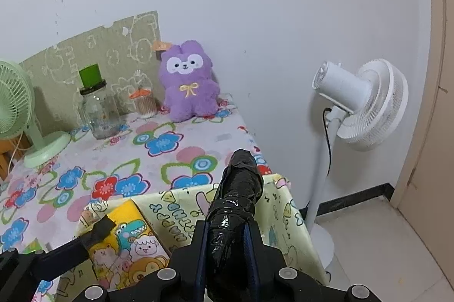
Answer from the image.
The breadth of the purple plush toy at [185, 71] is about 4.6 inches.
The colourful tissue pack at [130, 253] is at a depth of 5.2 inches.
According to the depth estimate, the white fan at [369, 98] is 20.8 inches from the camera.
